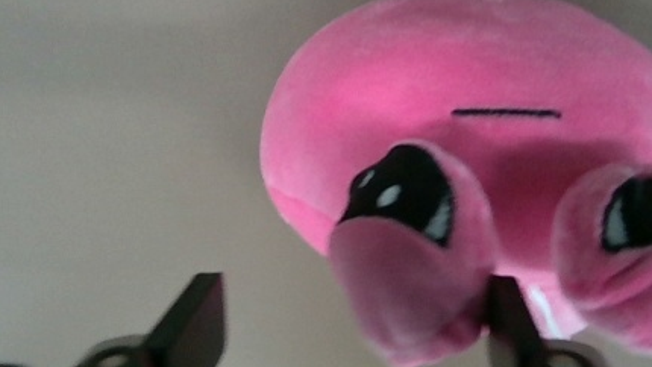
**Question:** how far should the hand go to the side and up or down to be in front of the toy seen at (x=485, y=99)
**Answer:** Right: 1.5 inches / up: 2.4 inches

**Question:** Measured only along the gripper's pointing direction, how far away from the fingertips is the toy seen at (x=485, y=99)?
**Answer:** ~0.7 inches

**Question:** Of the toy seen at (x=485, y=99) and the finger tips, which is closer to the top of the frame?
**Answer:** The toy seen at (x=485, y=99)

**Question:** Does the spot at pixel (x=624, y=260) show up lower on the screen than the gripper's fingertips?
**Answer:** No

